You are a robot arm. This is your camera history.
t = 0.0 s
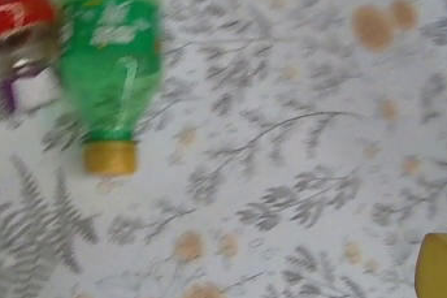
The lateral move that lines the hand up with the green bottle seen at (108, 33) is 2.4 centimetres left.
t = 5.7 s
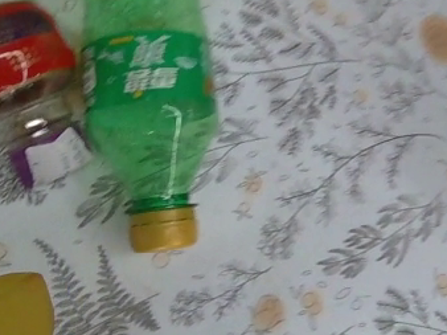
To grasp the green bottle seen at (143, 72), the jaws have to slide left.
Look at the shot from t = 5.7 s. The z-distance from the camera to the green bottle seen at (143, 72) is 21.7 centimetres.
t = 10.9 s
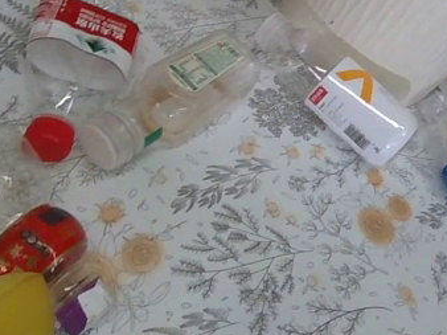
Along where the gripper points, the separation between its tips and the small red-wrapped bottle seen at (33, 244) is 15.7 centimetres.
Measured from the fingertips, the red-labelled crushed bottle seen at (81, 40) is 37.0 centimetres away.
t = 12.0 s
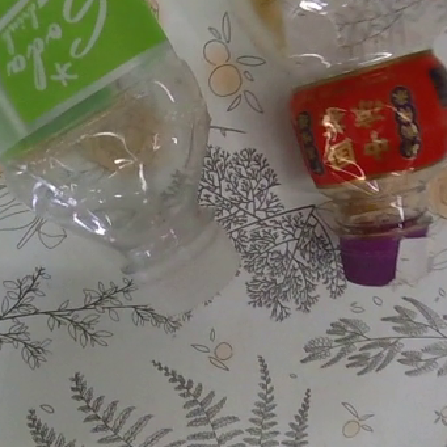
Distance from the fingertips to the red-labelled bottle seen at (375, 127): 10.5 centimetres.
